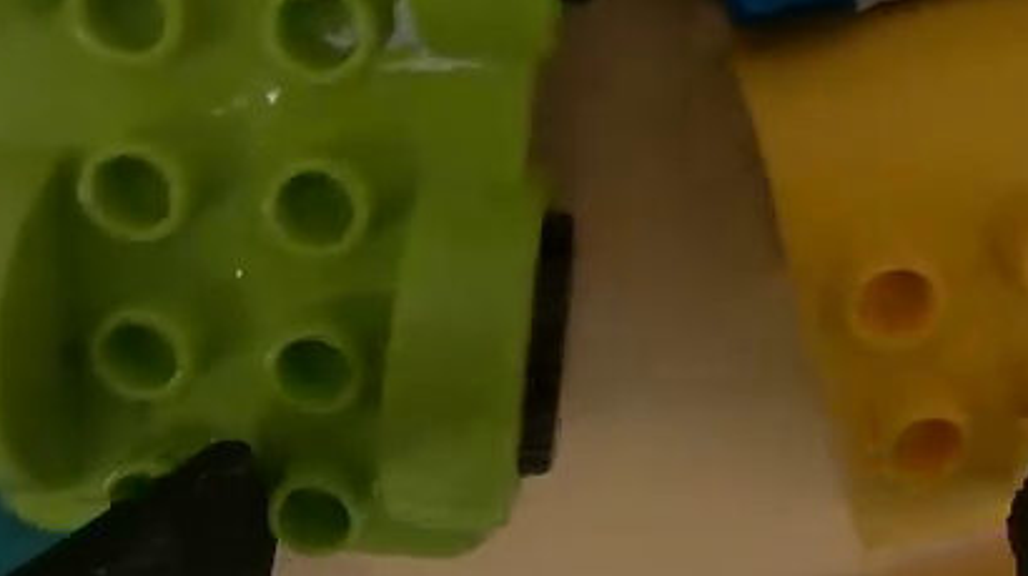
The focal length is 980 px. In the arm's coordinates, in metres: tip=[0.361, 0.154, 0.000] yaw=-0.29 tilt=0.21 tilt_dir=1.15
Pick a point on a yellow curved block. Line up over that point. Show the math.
Yellow curved block: pixel (938, 138)
Spot straight below the gripper: (632, 385)
Offset right in the image ≈ 0.028 m
Offset up in the image ≈ 0.036 m
Image right, in the arm's axes = (cos(yaw), sin(yaw)) = (cos(-0.29), sin(-0.29)) = (0.958, -0.286)
Image up, in the arm's axes = (-sin(yaw), cos(yaw)) = (0.286, 0.958)
Move = offset right × image right + offset up × image up = 0.028 × (0.958, -0.286) + 0.036 × (0.286, 0.958) = (0.037, 0.026) m
Target = tip + move = (0.361, 0.154) + (0.037, 0.026) = (0.398, 0.180) m
Distance to move = √(0.037² + 0.026²) = 0.045 m
Lined up to begin with (within 0.02 m)? 0.045 ≥ 0.02, so no
